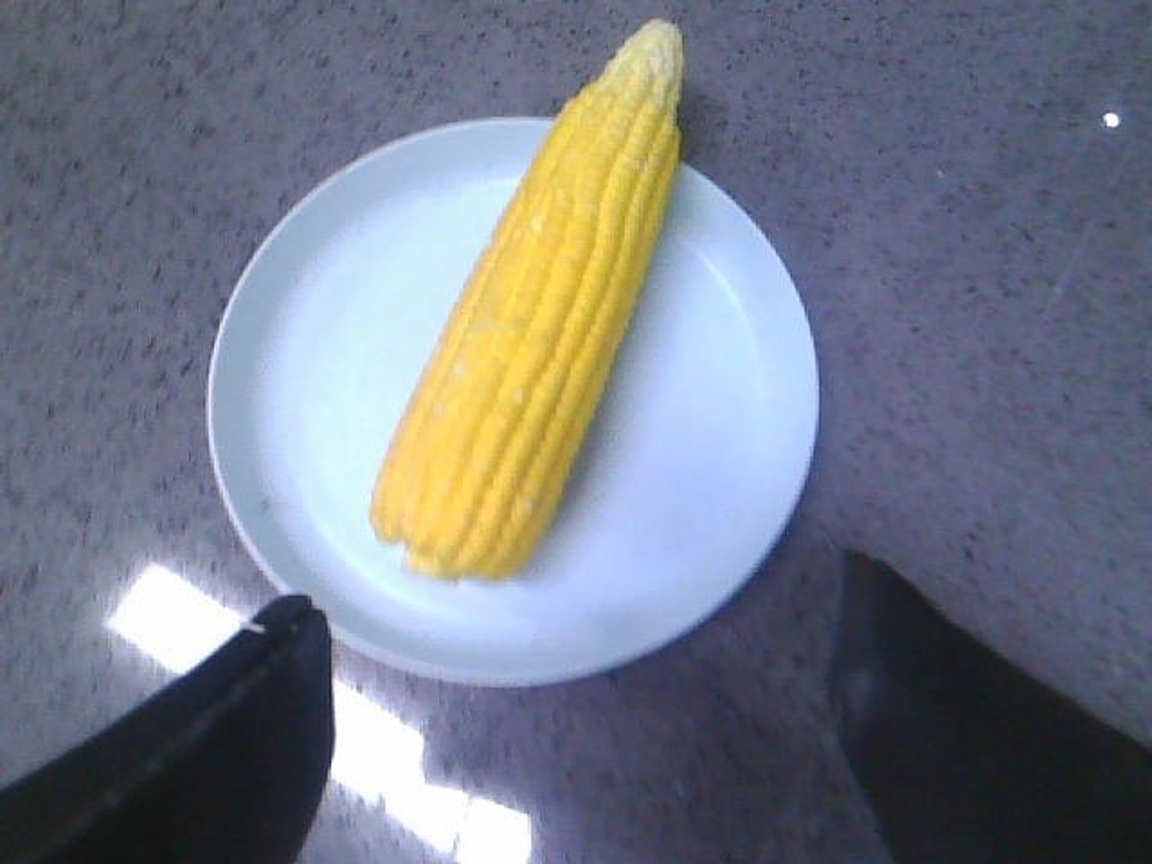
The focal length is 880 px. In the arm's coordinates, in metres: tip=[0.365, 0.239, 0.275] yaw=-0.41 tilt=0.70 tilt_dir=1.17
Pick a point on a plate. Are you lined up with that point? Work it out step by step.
Plate: pixel (681, 494)
Going straight down, the gripper lands at: (598, 696)
Gap right in the image ≈ 0.028 m
Gap up in the image ≈ 0.059 m
Image right, in the arm's axes = (cos(yaw), sin(yaw)) = (cos(-0.41), sin(-0.41)) = (0.917, -0.399)
Image up, in the arm's axes = (-sin(yaw), cos(yaw)) = (0.399, 0.917)
Move = gap right × image right + gap up × image up = 0.028 × (0.917, -0.399) + 0.059 × (0.399, 0.917) = (0.049, 0.043) m
Goal = tip + move = (0.365, 0.239) + (0.049, 0.043) = (0.414, 0.282) m
Length of the move = √(0.049² + 0.043²) = 0.065 m
Lined up (within 0.02 m)? 0.065 ≥ 0.02, so no
